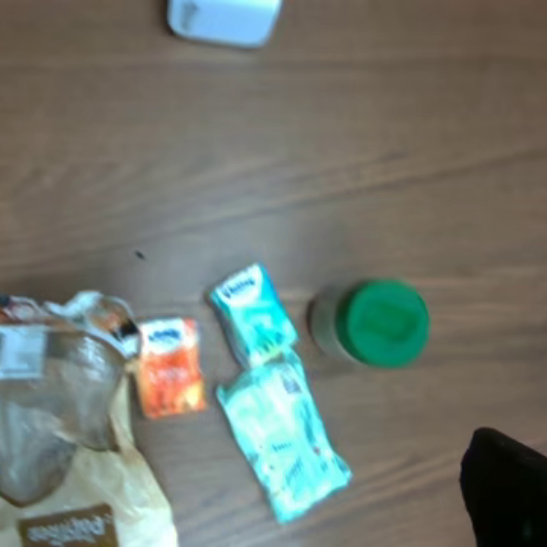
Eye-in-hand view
Which is the narrower of the two in the real world, the white printed label seen at 14,342 or the green lid seen at 382,312? -> white printed label
Against the green lid seen at 382,312, is the white printed label seen at 14,342 positioned right or left in this shot? -> left
